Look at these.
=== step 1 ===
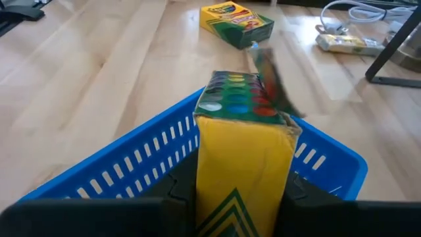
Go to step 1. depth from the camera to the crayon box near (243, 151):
5.6 cm
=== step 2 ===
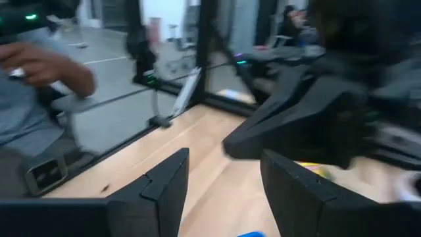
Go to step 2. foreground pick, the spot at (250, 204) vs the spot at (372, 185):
the spot at (250, 204)
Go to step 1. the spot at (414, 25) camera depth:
23.0 cm
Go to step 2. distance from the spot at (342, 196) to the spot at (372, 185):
44.5 cm
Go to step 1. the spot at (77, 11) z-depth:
35.1 cm
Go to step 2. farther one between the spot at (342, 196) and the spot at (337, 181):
the spot at (337, 181)
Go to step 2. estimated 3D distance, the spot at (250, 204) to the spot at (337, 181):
18.9 cm
